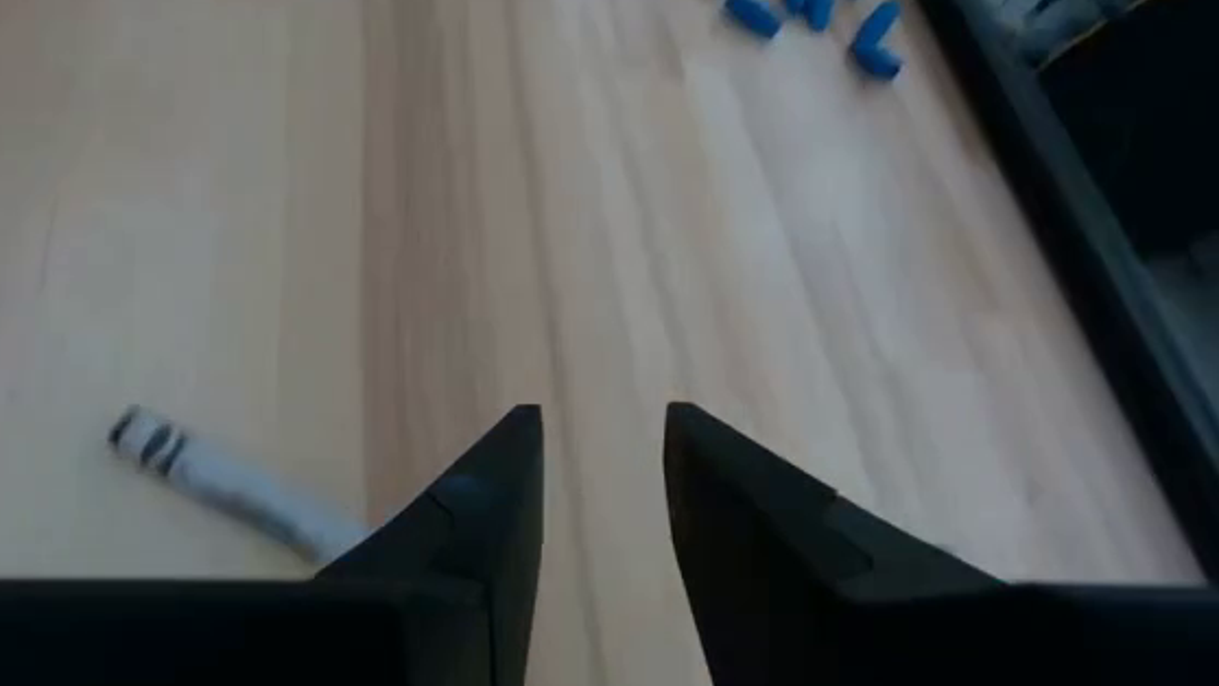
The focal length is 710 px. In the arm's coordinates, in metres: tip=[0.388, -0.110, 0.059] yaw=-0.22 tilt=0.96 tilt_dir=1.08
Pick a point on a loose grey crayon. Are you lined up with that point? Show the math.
Loose grey crayon: pixel (230, 477)
Going straight down, the gripper lands at: (478, 529)
Offset right in the picture ≈ -0.053 m
Offset up in the picture ≈ 0.005 m
Picture right, in the arm's axes = (cos(yaw), sin(yaw)) = (cos(-0.22), sin(-0.22)) = (0.976, -0.218)
Picture up, in the arm's axes = (-sin(yaw), cos(yaw)) = (0.218, 0.976)
Move = offset right × picture right + offset up × picture up = -0.053 × (0.976, -0.218) + 0.005 × (0.218, 0.976) = (-0.051, 0.016) m
Goal = tip + move = (0.388, -0.110) + (-0.051, 0.016) = (0.337, -0.094) m
Length of the move = √((-0.051)² + 0.016²) = 0.053 m
Lined up (within 0.02 m)? 0.053 ≥ 0.02, so no
